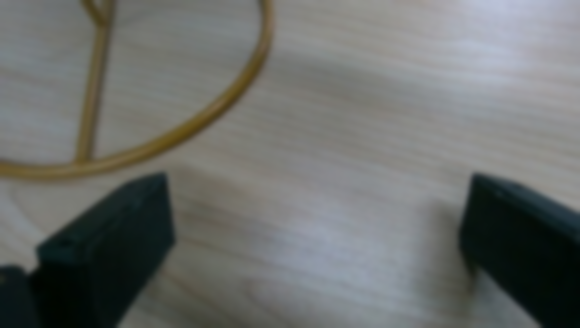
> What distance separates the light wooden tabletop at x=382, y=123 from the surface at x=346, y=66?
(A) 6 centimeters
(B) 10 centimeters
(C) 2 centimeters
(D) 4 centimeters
D
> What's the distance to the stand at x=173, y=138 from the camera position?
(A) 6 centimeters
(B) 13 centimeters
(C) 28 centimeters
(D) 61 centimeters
B
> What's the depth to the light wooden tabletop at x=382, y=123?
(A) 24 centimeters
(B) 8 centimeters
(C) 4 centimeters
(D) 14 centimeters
D
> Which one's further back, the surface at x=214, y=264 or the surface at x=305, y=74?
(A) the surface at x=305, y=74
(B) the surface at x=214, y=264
A
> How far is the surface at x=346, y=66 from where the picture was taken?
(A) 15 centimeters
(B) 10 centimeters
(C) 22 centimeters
A
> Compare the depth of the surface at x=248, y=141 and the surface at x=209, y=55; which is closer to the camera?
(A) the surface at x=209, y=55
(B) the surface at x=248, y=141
B
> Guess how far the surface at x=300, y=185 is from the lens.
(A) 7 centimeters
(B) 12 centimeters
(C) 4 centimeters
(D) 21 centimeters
B
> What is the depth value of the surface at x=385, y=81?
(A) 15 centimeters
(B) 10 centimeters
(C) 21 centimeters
A
